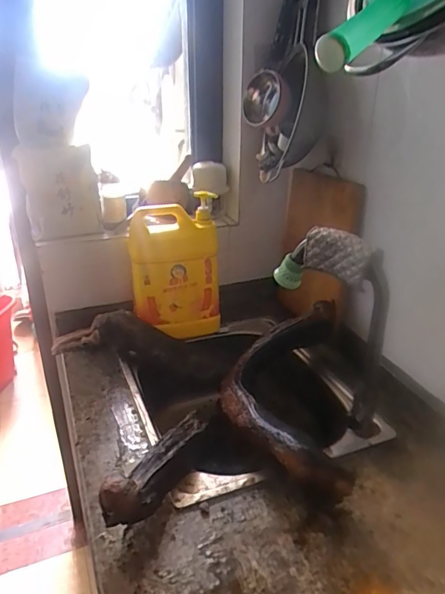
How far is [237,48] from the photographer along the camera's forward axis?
105.3cm

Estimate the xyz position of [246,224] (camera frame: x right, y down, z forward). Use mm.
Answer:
(58, -179, 1136)

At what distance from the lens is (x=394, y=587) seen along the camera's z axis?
554 mm

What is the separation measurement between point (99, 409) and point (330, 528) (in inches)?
16.91

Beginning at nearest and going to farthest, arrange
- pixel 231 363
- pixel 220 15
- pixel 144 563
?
pixel 144 563 → pixel 231 363 → pixel 220 15

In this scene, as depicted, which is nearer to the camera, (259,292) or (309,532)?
(309,532)

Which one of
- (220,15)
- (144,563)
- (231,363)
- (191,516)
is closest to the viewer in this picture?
(144,563)

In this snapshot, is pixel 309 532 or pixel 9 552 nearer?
pixel 309 532

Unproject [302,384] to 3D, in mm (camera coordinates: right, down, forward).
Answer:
(168, 183, 971)

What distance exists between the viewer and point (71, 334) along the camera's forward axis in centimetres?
101.0

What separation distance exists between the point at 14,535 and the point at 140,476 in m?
1.046

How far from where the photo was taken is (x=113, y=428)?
78.3 centimetres

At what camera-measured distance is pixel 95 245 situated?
1029mm

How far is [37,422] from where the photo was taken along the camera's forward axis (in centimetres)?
186.0

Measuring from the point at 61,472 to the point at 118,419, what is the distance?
985mm

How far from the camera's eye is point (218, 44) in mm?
1173

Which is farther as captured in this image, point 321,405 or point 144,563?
point 321,405

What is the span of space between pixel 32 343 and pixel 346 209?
1.799 metres

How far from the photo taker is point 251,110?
1050mm

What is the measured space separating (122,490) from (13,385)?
1.686 metres

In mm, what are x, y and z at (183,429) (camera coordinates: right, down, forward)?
(-62, 209, 729)

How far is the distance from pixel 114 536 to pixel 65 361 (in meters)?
0.446

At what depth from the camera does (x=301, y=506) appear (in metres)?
0.648
